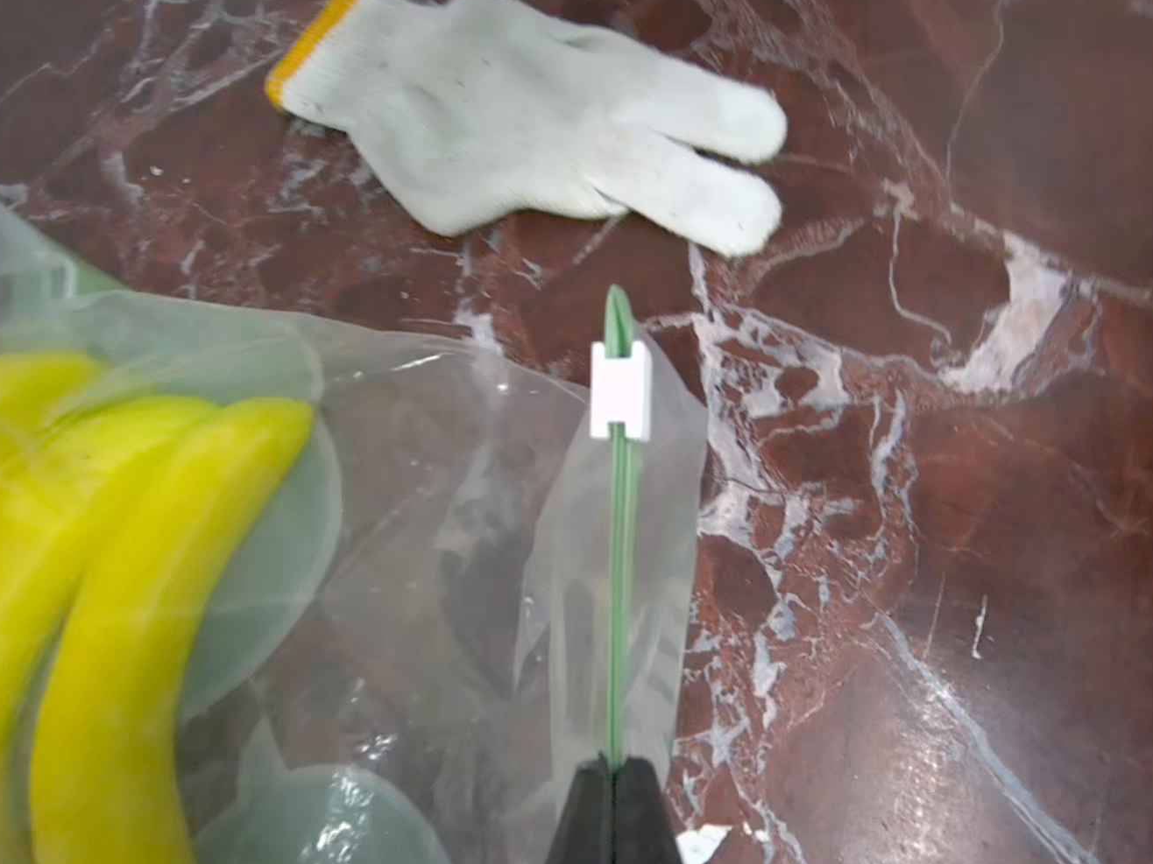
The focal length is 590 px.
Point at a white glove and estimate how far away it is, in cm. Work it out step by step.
Pixel: (499, 107)
Edge pixels: (268, 94), (779, 148)
Span in pixels = √((779 − 268)² + (148 − 94)²) = 514 px
Actual span ≈ 20.9 cm
Distance = focal length × actual span / span in pixels = 590 × 20.9 / 514 = 24.0 cm
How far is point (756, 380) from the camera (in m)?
0.202
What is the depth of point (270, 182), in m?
0.242
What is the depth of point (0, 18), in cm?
28.2
